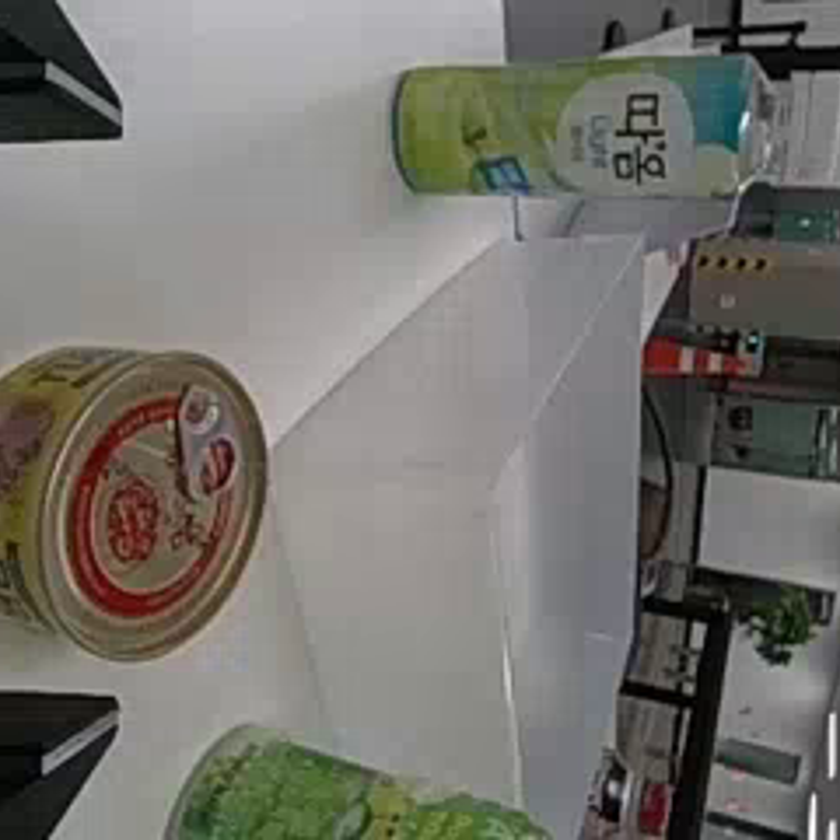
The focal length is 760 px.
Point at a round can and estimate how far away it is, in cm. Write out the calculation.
Pixel: (103, 491)
Edge pixels: (52, 630), (157, 355)
Size in the image = √((157 - 52)² + (630 - 355)²) = 294 px
Real size ≈ 6.6 cm
Distance = focal length × real size / size in the image = 760 × 6.6 / 294 = 17.1 cm
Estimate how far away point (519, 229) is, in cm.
51.5
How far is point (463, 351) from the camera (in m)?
0.326
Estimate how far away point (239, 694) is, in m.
0.273
